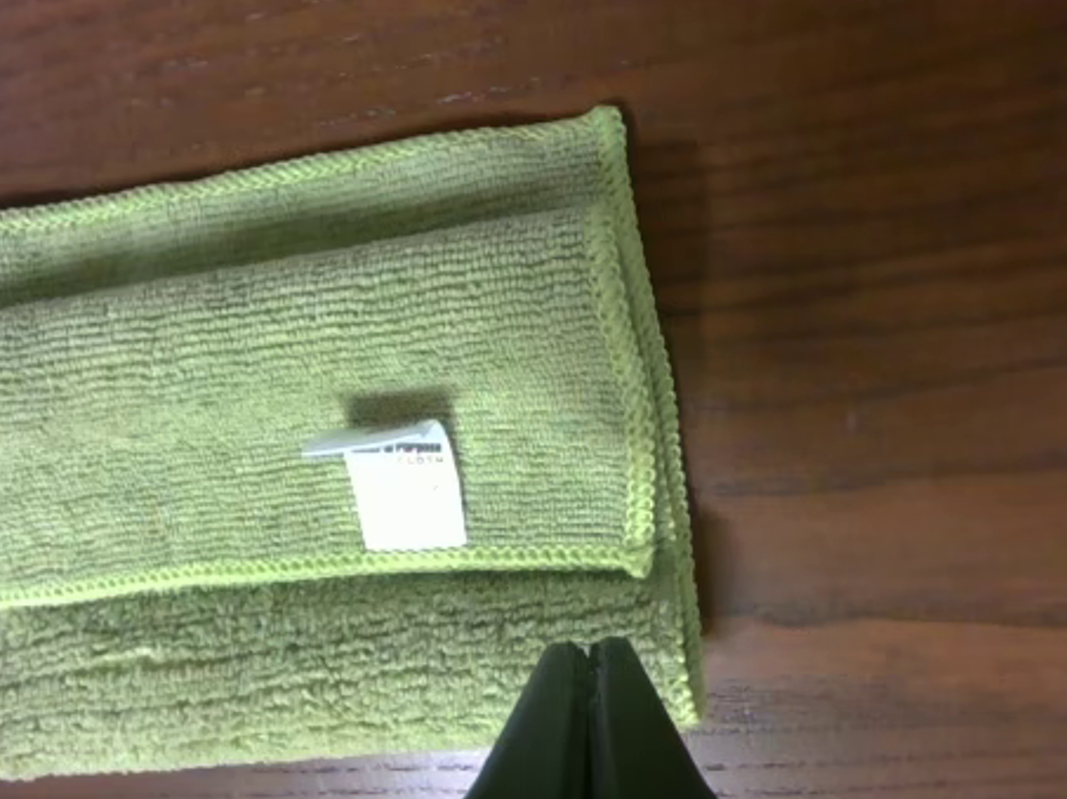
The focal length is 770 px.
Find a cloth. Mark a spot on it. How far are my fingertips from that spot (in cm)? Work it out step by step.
Where the fingertips would meet: pixel (575, 697), depth ≈ 9.5 cm
Cloth: pixel (121, 606), depth ≈ 16.5 cm
Ahead = object depth - fingertip depth = 16.5 - 9.5 = 7.0 cm
Right of the fingertips ≈ -9.9 cm
Down from the fingertips ≈ 0.7 cm
Straight-line distance = √(ahead² + right² + down²) = √(7.0² + (-9.9)² + 0.7²) = 12.1 cm
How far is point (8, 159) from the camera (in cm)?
16.7
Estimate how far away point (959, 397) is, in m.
0.137
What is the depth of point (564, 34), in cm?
14.3
